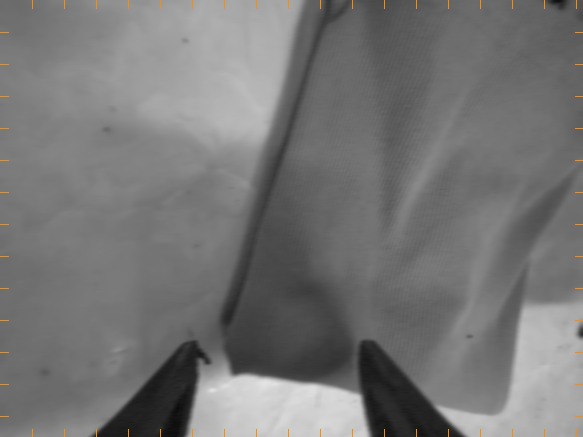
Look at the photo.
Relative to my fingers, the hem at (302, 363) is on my right.
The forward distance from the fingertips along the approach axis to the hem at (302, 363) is 0.6 centimetres.
